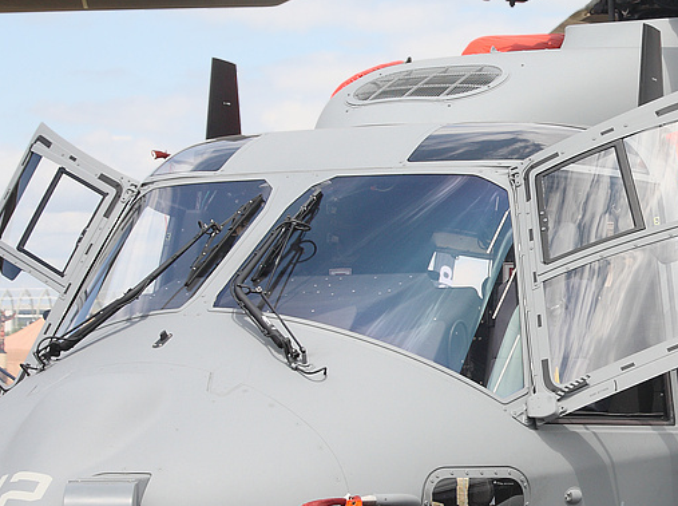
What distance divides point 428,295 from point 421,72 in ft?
6.21

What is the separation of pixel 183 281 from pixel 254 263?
31 cm

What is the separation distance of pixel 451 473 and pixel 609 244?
1.02 meters

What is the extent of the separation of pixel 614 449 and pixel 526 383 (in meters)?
0.52

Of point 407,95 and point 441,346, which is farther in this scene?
point 407,95

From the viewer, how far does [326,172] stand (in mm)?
5717

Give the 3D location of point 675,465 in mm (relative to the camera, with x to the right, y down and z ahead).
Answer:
(1328, 834, 5499)

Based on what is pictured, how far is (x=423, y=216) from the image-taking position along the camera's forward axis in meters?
5.40

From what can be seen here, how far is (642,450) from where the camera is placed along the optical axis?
5347 millimetres

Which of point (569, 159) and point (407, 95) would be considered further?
point (407, 95)

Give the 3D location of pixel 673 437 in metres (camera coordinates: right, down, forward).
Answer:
(1.33, 0.73, 5.54)

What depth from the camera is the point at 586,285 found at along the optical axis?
510cm

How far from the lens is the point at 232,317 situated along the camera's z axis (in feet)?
16.9

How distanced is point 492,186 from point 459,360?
796mm

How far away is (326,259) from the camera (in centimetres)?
535

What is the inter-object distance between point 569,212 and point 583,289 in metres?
0.34

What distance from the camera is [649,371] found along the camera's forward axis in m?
4.80

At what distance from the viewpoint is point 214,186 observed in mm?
5948

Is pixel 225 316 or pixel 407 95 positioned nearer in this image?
pixel 225 316

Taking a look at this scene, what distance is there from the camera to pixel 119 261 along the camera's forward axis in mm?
5974

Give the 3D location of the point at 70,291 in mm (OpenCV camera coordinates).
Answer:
(-1125, 165, 6146)
